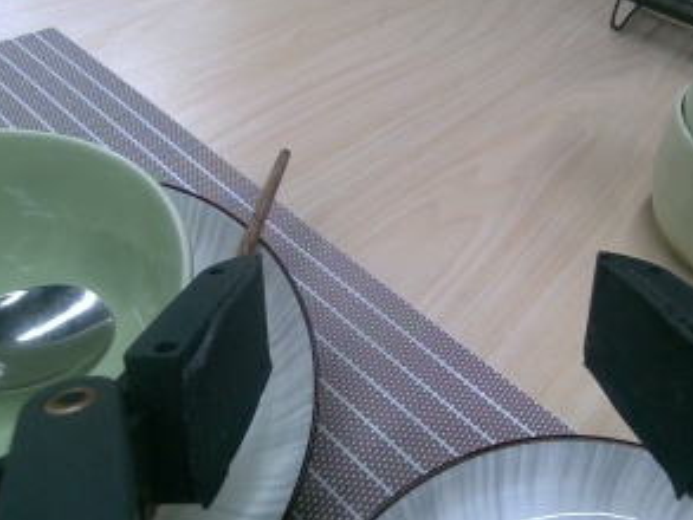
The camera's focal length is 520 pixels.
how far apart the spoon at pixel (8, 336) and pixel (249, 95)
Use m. 0.190 m
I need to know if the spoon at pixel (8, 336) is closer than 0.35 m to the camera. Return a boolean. true
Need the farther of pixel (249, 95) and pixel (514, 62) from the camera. pixel (514, 62)
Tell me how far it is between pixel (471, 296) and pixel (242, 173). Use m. 0.129 m
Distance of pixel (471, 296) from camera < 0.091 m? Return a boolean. false
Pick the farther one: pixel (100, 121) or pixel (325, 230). pixel (100, 121)
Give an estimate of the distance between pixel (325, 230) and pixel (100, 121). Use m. 0.139 m
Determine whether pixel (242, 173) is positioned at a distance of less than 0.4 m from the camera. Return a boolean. true
